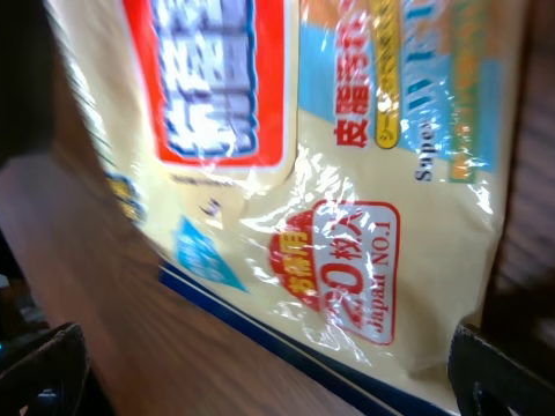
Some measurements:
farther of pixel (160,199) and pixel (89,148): pixel (89,148)
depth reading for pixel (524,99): 3.4 in
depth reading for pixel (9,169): 16.0 in
